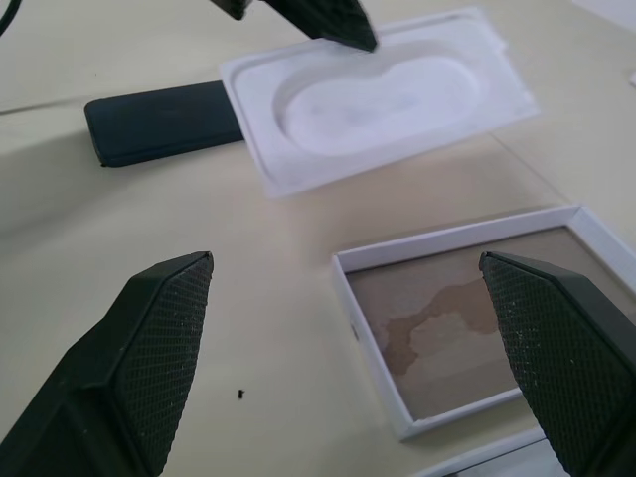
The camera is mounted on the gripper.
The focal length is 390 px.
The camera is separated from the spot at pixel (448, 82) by 22.2cm.
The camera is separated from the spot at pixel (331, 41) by 20.9cm.
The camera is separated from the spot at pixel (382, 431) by 17.2cm.
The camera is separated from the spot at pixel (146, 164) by 27.9cm.
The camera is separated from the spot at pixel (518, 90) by 22.6cm.
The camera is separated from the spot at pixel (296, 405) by 17.7cm.
